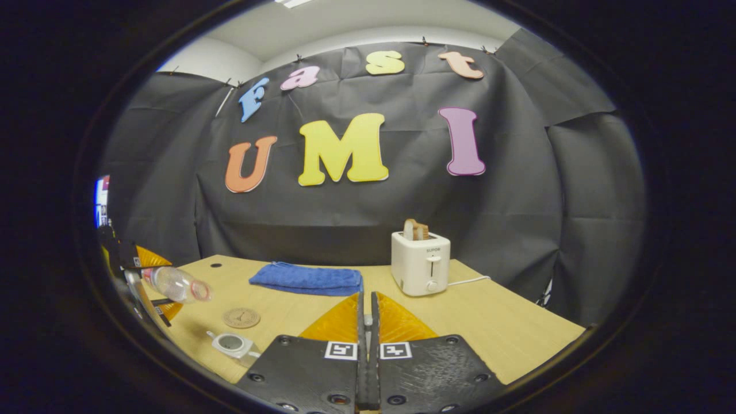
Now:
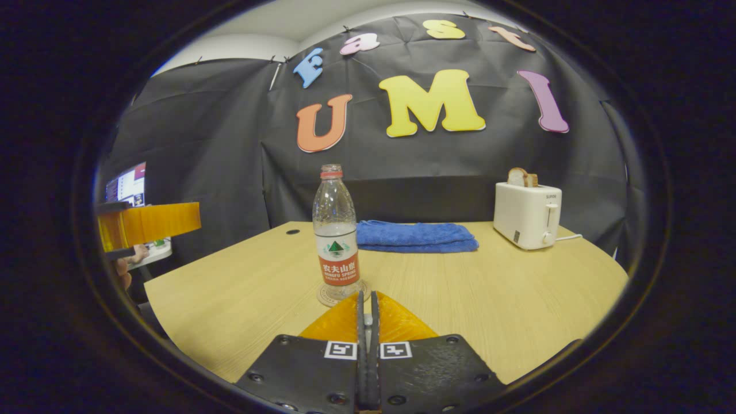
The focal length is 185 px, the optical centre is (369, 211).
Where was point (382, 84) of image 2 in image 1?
[302, 129]
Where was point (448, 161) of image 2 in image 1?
[348, 211]
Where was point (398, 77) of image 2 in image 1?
[318, 122]
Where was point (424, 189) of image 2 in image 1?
[325, 236]
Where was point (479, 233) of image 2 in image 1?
[373, 278]
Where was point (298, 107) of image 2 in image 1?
[232, 142]
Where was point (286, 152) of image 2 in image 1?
[215, 188]
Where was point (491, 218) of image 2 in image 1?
[389, 263]
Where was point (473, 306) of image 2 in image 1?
hidden
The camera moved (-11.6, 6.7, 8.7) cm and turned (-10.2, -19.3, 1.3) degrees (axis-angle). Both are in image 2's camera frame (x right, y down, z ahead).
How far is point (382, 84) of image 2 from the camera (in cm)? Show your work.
In image 1: (302, 129)
Lens distortion: too large to triangulate
Estimated depth ≈ 59.6 cm
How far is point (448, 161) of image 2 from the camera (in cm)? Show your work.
In image 1: (348, 211)
Lens distortion: too large to triangulate
Estimated depth ≈ 54.6 cm
